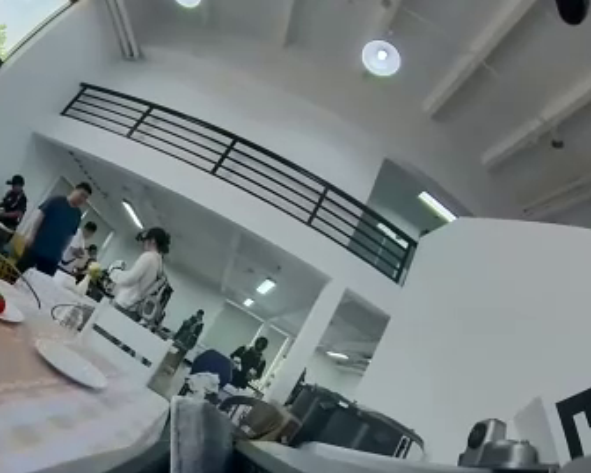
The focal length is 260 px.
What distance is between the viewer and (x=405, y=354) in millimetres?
2722

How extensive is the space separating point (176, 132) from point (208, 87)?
3.480 ft

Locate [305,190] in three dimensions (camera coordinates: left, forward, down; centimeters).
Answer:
(-14.1, 393.6, -63.6)

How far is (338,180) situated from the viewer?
4.149 meters

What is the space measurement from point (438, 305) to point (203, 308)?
3.935 meters

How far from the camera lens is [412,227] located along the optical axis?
4.495m

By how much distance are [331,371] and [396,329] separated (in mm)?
2410

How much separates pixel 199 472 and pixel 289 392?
3.214 meters

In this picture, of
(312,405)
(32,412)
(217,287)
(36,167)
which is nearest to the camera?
(32,412)

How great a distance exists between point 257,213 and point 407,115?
3.237m

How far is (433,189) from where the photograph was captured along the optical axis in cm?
461.6

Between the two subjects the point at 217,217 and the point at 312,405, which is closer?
the point at 312,405

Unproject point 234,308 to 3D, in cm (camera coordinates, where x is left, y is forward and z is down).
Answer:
(114.9, 501.4, 139.3)

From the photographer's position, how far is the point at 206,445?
2.50 inches

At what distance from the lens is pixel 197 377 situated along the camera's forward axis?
2.060 meters

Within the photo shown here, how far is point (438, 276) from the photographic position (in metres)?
3.147

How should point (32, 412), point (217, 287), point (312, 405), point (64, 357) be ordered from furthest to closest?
point (217, 287), point (312, 405), point (64, 357), point (32, 412)

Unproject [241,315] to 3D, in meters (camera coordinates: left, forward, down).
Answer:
(1.005, 5.002, 1.530)

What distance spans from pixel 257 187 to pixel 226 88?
6.204ft

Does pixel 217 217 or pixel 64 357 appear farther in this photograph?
pixel 217 217

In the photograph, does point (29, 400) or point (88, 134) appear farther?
point (88, 134)

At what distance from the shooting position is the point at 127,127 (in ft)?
11.600

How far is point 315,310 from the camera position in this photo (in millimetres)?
3316
